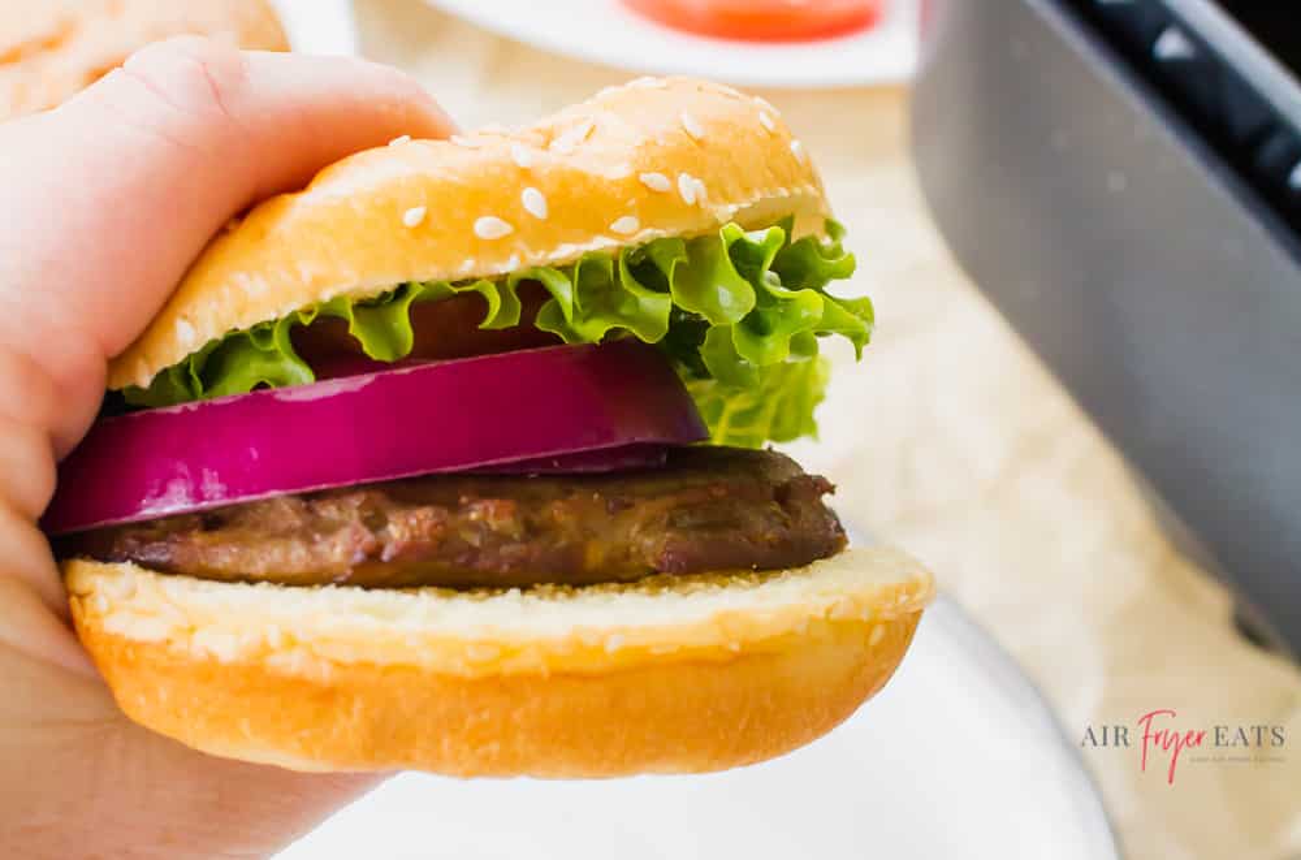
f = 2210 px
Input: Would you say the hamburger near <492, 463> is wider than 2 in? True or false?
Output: true
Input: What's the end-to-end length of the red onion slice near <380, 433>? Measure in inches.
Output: 3.0
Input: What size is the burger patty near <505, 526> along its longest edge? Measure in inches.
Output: 3.7
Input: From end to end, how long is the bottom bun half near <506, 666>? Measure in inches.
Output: 3.7
